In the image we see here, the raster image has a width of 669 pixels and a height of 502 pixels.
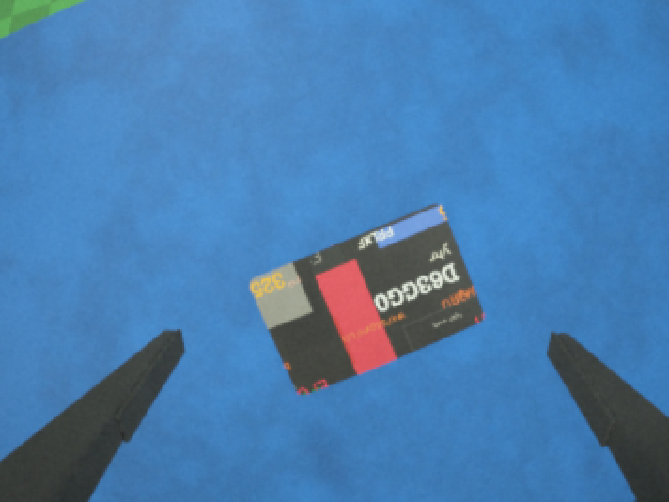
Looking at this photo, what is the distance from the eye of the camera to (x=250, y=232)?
0.190 meters

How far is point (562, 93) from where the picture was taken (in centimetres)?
18.4

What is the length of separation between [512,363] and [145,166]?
0.598 feet

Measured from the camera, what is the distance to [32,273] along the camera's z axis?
0.636ft

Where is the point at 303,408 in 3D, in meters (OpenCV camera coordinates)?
(-0.014, 0.068, 0.192)

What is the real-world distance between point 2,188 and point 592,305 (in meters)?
0.291

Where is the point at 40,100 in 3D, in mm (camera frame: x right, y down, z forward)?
(-148, -72, 191)

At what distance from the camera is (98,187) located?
0.628 ft

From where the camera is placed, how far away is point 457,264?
0.615 feet

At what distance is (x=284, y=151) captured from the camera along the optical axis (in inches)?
7.42

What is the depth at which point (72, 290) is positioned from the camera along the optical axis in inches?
7.62

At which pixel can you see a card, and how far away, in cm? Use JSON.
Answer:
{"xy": [367, 299], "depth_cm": 18.9}

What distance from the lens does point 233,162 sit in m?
0.189
